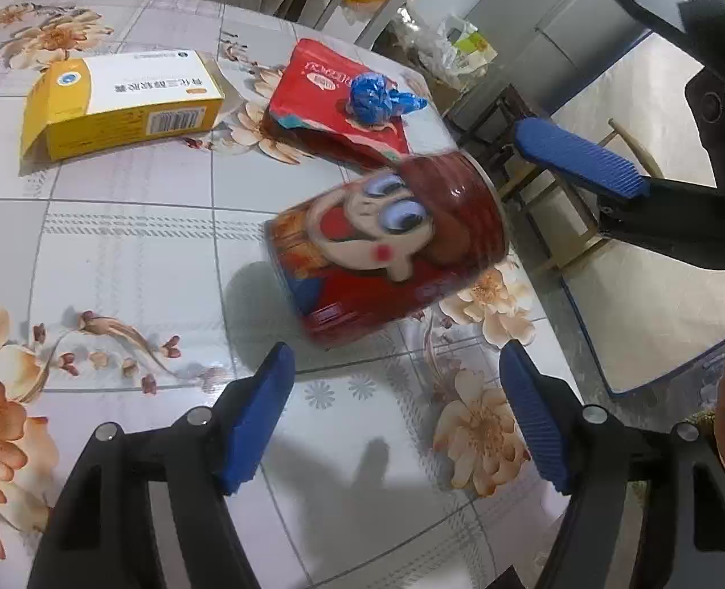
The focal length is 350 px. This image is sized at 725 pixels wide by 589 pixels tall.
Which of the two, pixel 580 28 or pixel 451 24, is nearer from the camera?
pixel 580 28

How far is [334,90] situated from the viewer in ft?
1.017

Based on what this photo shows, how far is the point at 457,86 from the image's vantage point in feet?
4.216

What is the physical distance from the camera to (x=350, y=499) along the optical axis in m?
0.141

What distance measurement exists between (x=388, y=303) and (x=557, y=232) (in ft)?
5.500

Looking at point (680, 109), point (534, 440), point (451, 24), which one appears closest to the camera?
point (534, 440)

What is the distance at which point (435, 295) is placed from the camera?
13.8cm

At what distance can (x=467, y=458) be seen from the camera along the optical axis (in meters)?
0.183

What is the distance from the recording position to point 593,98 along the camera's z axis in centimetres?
131.8

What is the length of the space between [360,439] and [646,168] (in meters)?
1.572

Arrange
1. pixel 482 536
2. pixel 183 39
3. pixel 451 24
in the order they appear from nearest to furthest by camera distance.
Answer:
pixel 482 536 < pixel 183 39 < pixel 451 24

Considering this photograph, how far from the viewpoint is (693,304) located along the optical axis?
95.7 cm

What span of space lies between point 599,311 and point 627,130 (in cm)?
90.1

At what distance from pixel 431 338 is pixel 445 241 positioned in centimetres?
10.5

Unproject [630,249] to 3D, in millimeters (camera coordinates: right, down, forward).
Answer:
(1169, -173, 1201)

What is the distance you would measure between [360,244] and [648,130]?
1.804 meters

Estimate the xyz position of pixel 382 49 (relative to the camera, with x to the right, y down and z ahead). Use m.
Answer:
(0.066, -1.105, 1.311)

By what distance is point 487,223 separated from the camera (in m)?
0.126

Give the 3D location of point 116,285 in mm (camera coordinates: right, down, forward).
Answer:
(-114, -1, 132)

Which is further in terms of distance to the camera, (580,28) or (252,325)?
(580,28)

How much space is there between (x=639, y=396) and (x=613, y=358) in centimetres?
54.8

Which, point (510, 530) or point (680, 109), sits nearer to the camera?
point (510, 530)

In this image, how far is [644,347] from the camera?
3.734ft
